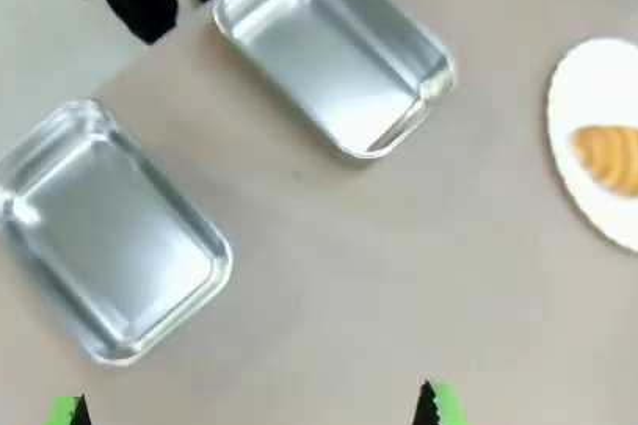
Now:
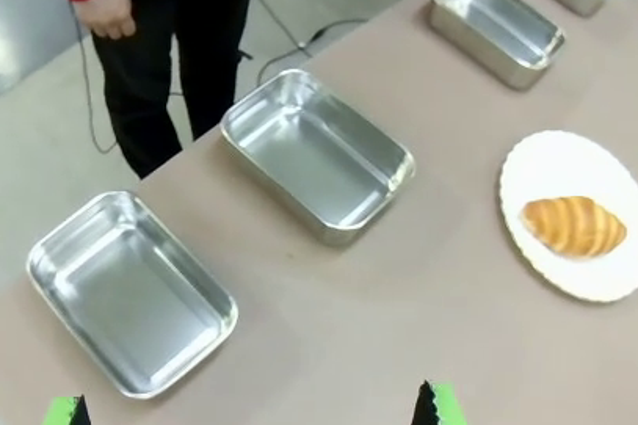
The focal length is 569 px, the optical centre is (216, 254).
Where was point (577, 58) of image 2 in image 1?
out of view
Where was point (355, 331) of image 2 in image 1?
[369, 272]
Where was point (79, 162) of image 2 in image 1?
[60, 9]
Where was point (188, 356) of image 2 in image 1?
[172, 298]
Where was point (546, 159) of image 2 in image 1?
[602, 73]
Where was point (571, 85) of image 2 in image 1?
out of view
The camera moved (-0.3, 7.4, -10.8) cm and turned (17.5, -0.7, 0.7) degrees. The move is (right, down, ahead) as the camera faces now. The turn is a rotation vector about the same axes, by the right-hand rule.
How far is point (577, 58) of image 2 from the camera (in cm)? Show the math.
In image 1: out of view, so can't triangulate
Estimated depth ≈ 68.4 cm
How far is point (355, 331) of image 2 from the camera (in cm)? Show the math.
In image 1: (369, 272)
Lens distortion: small
Corrected for the turn = (369, 272) rotated by (-17.5, 0.7, -0.7) degrees = (387, 452)
Shift in y = 452 - 331 = 121 px
Pixels from centre = 452 - 254 = 198 px
Depth = (focal length × move down - pixels from centre × move ahead) / shift = (569 × 7.4 - 198 × (-10.8)) / 121 = (4210.6 - (-2138.4)) / 121 = 6349 / 121 = 52.5 cm
